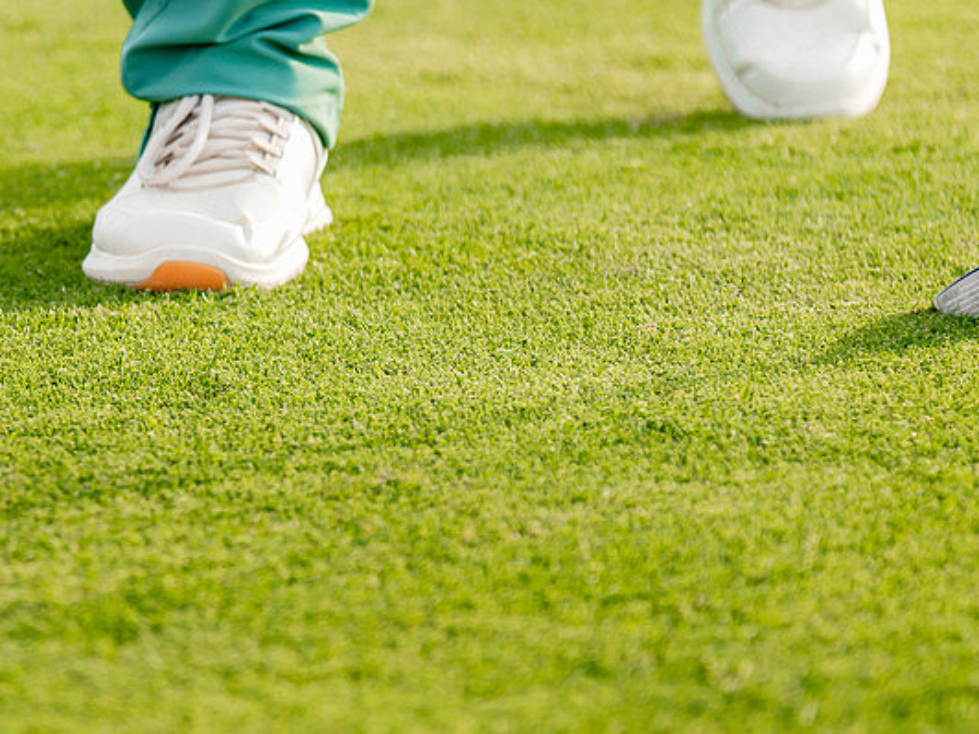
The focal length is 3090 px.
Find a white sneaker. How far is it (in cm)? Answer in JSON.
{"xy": [214, 201], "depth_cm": 186.0}
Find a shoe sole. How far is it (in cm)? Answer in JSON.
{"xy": [205, 265], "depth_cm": 185.2}
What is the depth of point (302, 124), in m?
1.989
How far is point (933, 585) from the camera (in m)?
1.448
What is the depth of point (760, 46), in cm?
221.5
